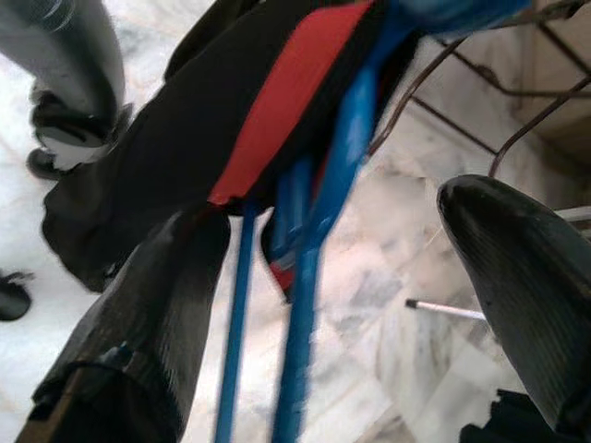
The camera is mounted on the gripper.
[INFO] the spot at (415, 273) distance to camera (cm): 111.2
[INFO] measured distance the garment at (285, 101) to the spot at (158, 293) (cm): 6.6
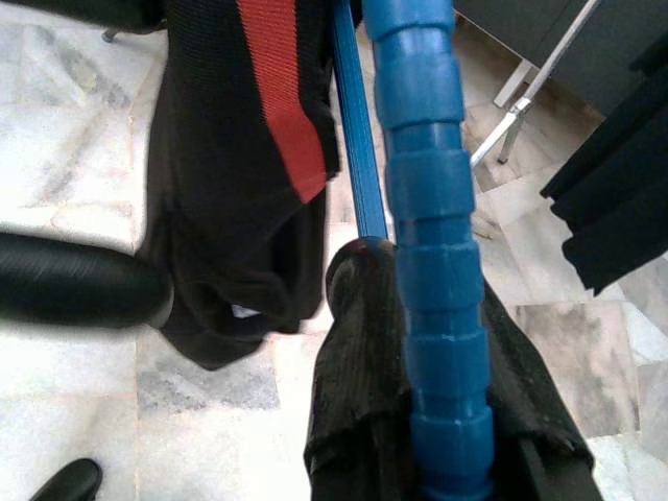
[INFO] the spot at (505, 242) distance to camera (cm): 110.6
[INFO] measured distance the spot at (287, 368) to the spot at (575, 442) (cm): 78.6
